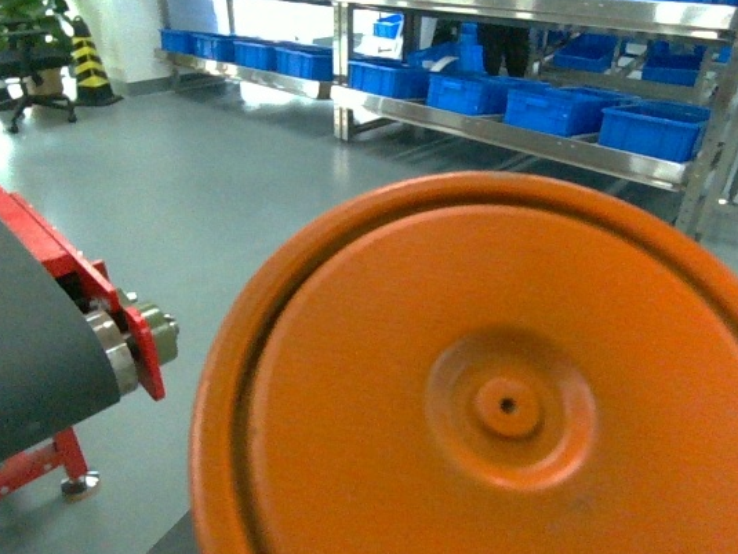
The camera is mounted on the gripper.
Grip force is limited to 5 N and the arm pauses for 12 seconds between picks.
1. How far away from the viewer does the round orange cap at (508, 405) sit? Tell me briefly.
It's roughly 0.109 m from the lens.
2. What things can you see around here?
Orange round object, blue bins, metal shelves, conveyor end, chair, striped black-and-yellow object, plant
3. Check whether the surface at (244, 345) lies at a greater depth than the surface at (42, 313). Write 1 for yes and 0 for no.
0
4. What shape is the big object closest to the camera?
Round, like a disc
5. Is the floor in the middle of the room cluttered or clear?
The floor in the middle of the room is mostly clear.
6. How far is the surface at (464, 325) from where the picture was taken? Tell me briefly.
Somewhere near 0.115 m.
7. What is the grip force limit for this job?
5 N
